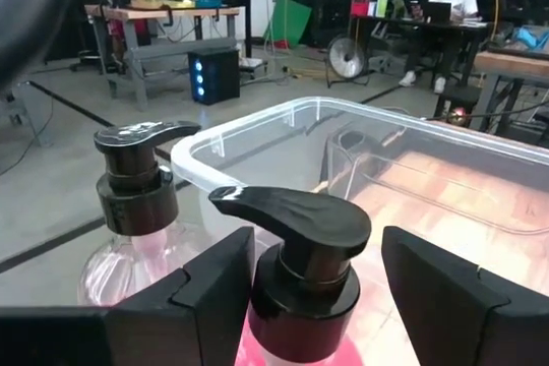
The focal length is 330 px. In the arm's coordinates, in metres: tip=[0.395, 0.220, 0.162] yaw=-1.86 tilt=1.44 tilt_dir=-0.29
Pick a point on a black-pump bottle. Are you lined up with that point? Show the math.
Black-pump bottle: pixel (304, 255)
Where the gripper would land if lowered vertically: (321, 243)
Offset right in the image ≈ -0.007 m
Offset up in the image ≈ -0.020 m
Image right, in the arm's axes = (cos(yaw), sin(yaw)) = (cos(-1.86), sin(-1.86)) = (-0.285, -0.958)
Image up, in the arm's axes = (-sin(yaw), cos(yaw)) = (0.958, -0.285)
Move = offset right × image right + offset up × image up = -0.007 × (-0.285, -0.958) + (-0.020) × (0.958, -0.285) = (-0.017, 0.012) m
New position = tip + move = (0.395, 0.220) + (-0.017, 0.012) = (0.378, 0.232) m
Distance to move = √((-0.017)² + 0.012²) = 0.021 m
Lined up (within 0.02 m)? 0.021 ≥ 0.02, so no
